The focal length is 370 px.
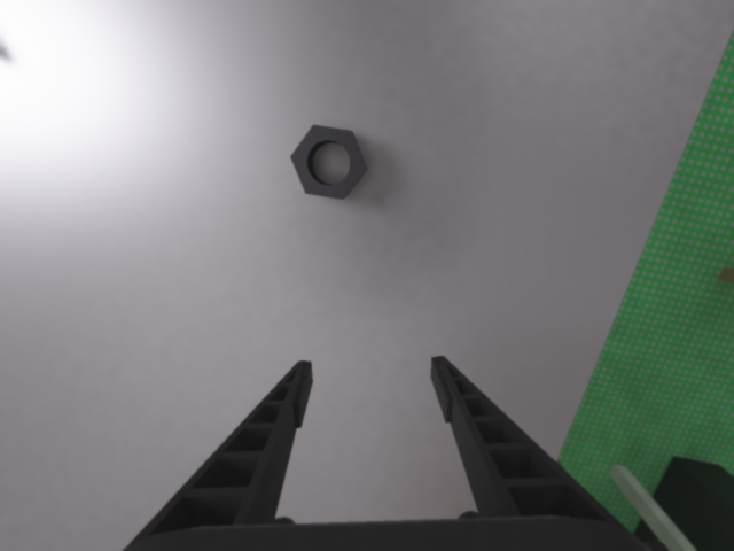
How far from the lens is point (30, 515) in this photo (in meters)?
0.315

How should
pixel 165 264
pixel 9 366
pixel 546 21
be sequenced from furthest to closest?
pixel 9 366 > pixel 165 264 > pixel 546 21

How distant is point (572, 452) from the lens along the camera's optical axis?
1.294m

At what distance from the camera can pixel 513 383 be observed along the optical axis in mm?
271

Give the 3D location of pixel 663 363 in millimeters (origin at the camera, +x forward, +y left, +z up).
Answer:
(1197, -948, -281)

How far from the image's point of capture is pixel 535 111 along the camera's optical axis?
22.4 cm

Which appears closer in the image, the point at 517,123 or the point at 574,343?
the point at 517,123

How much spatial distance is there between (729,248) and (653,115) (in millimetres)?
1250

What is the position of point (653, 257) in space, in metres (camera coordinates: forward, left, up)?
(1.109, -0.848, 0.053)

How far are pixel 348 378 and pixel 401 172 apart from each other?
149mm

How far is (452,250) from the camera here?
0.247 meters

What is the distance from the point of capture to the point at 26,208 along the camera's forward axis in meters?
0.247

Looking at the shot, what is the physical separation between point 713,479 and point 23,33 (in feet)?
5.973

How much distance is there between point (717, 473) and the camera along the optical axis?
1.233m

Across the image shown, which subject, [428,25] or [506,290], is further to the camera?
[506,290]

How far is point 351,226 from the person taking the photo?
24.4 cm

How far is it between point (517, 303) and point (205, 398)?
0.237 m
